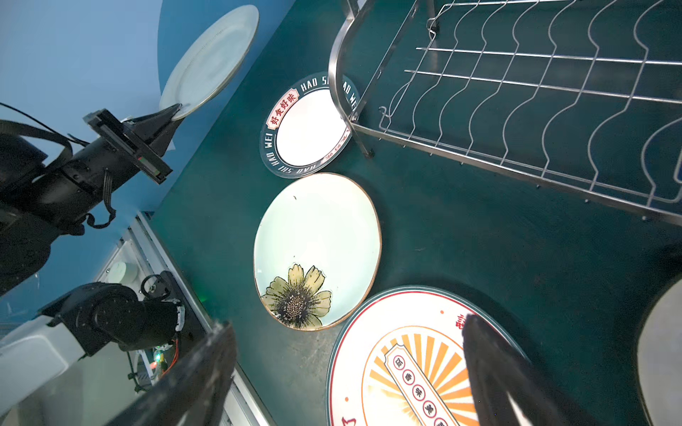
<question>To bring the cream sprigged plate seen at 318,235 to the dish rack seen at 536,91, should the robot move it toward the left or the right side of the image?</question>
<answer>right</answer>
<question>On the screen, to get to the cream sprigged plate seen at 318,235, which vertical direction does the dish rack seen at 536,91 need to take?</question>
<answer>down</answer>
<question>Would a 30cm advance of the gripper push its fingertips past the spot where they're even with the cream sprigged plate seen at 318,235?</question>
<answer>yes</answer>
